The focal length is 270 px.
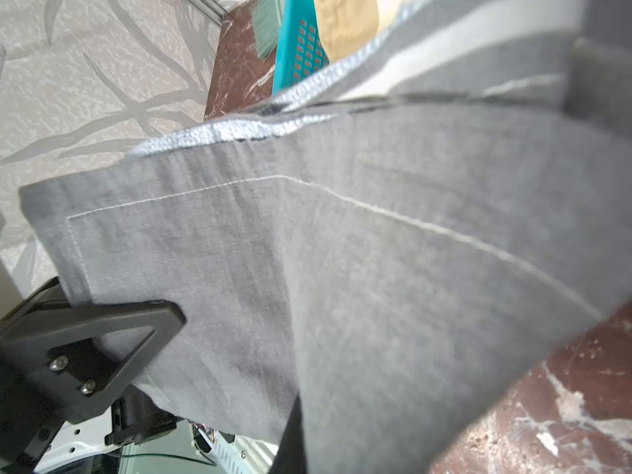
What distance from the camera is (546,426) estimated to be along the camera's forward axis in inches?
8.27

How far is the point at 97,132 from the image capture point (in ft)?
1.96

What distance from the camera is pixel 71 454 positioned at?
0.36 metres

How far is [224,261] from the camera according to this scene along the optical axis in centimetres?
14.2

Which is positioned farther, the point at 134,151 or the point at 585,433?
the point at 585,433

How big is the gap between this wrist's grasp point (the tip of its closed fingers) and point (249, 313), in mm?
62

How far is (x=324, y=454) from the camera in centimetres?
6.0

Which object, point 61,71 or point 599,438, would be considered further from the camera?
point 61,71

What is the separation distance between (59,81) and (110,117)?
0.295ft

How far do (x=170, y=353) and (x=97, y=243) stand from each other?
73mm

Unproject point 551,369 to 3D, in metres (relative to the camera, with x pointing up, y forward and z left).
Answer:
(-0.102, 0.212, -0.195)

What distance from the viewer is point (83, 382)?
156mm

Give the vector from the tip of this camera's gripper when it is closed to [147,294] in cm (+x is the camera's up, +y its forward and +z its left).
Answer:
(2.0, 5.9, 9.9)

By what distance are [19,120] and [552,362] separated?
86.4 cm

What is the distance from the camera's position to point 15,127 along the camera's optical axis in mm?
517

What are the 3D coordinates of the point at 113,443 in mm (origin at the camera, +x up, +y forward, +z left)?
(-256, 362, 269)

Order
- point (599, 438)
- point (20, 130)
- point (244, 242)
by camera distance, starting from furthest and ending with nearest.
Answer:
point (20, 130), point (599, 438), point (244, 242)

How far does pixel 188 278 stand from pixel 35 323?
7.6cm

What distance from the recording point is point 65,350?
0.15 meters

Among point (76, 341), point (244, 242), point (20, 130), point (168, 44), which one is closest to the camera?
point (244, 242)

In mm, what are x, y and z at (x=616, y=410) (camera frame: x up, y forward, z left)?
(-119, 187, -221)

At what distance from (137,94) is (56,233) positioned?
63.4 centimetres

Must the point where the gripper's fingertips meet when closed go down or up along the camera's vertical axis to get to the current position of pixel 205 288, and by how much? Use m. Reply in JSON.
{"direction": "up", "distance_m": 0.024}

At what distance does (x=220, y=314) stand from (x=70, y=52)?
69.9cm

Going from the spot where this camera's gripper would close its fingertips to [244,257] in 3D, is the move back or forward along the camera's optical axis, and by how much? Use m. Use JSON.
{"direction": "forward", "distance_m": 0.040}

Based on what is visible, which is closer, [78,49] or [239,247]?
[239,247]

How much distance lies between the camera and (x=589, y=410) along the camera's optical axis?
0.640 ft
